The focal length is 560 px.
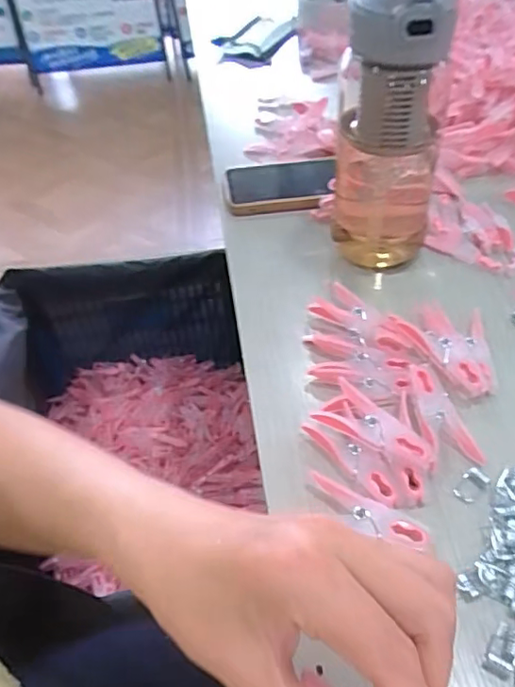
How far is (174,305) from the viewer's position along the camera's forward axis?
1.182 meters

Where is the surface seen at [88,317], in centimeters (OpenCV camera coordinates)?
(-34.1, -4.7, 118.7)

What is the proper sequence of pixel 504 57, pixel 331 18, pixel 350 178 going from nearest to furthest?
pixel 350 178 < pixel 504 57 < pixel 331 18

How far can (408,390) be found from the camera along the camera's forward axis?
0.376 meters

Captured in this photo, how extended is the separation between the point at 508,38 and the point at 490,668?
696 millimetres

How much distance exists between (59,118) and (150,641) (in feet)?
8.270

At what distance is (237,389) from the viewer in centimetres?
115.5

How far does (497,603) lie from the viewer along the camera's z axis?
274 mm

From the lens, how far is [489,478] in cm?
32.7

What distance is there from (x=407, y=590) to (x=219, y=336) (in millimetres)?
1062

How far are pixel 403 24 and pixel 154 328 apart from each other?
0.919 m

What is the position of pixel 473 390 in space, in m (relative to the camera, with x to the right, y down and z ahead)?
(0.146, 0.032, 0.369)

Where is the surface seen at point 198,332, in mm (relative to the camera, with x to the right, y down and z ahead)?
(-123, -18, 1224)

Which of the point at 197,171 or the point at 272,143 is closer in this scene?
the point at 272,143

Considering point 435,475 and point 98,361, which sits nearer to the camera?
point 435,475

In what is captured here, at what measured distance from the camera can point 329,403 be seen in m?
0.377

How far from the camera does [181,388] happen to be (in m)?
1.182

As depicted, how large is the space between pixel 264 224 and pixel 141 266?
60.5 centimetres

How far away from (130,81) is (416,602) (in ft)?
8.440

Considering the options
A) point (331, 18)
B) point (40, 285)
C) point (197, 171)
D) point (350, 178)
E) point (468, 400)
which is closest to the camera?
point (468, 400)

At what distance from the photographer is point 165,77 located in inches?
101.84

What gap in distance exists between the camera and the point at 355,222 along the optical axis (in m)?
0.535
